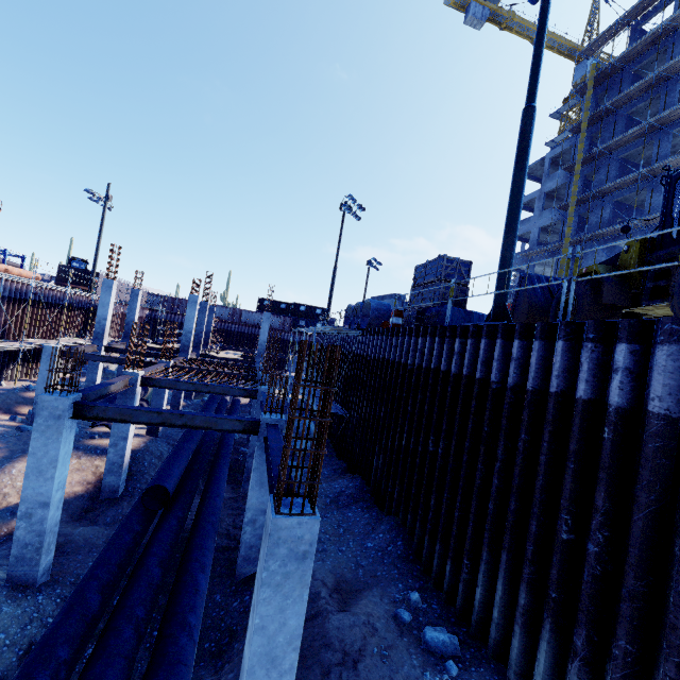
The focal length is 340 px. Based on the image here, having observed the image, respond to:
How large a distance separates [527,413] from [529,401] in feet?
0.77

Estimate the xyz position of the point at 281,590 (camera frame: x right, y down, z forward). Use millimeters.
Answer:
(-720, 3056, 4152)

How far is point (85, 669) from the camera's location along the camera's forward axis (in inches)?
189

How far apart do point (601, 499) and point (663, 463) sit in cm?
95

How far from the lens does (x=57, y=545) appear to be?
9.78 m

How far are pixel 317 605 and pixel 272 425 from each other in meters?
4.00

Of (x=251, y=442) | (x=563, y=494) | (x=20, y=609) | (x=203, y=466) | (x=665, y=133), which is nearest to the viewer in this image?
(x=563, y=494)

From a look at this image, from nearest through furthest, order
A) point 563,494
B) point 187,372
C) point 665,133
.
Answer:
point 563,494 → point 187,372 → point 665,133

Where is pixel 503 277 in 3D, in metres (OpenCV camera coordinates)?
(4.09, -1.56, 8.53)

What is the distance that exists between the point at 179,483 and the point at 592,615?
10.4m

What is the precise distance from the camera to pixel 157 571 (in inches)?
269

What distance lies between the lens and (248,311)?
2136 inches

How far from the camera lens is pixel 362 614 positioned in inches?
273

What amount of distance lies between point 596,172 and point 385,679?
4177cm

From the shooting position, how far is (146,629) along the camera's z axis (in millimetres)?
5742

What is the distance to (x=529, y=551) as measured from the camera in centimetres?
570

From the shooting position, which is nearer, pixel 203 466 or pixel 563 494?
pixel 563 494

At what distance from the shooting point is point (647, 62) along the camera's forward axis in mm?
30234

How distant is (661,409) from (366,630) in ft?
20.6

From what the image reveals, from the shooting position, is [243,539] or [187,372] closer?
[243,539]

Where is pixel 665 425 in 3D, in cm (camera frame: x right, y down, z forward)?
(404, 106, 421)

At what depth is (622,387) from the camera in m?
4.74

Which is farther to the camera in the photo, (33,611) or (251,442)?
(251,442)
